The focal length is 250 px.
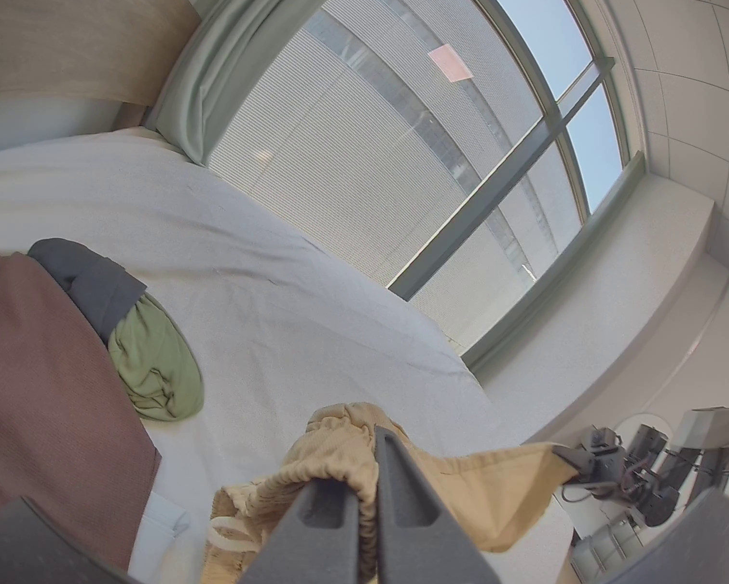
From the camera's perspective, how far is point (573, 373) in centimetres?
146.2

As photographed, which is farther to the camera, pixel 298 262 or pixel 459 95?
pixel 459 95

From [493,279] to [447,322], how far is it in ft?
1.611

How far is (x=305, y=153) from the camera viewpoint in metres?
1.078

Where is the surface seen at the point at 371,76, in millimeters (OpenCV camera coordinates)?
(36, -1017, 962)

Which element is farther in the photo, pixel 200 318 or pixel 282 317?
pixel 282 317

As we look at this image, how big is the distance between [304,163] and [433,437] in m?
1.203

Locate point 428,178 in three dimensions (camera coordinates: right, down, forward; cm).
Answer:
(36.7, -65.3, 133.8)

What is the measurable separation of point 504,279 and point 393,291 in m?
0.962

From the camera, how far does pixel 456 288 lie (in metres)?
1.730

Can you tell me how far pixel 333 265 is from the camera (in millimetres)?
1040

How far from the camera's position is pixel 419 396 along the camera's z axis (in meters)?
0.641

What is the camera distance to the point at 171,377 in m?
0.208

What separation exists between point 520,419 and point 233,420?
2.088 meters

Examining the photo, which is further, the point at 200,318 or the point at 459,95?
the point at 459,95

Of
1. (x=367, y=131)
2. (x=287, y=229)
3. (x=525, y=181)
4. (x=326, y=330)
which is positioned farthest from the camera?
(x=525, y=181)

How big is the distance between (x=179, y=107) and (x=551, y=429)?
302.6 cm

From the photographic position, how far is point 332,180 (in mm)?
1189

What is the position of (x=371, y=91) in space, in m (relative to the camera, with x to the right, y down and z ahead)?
(0.034, -0.958, 1.002)

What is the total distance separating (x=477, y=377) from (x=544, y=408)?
0.623 metres

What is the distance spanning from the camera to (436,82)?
1.048 m

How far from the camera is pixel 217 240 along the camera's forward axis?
20.35 inches

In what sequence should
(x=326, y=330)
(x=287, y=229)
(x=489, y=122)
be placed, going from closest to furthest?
(x=326, y=330)
(x=287, y=229)
(x=489, y=122)
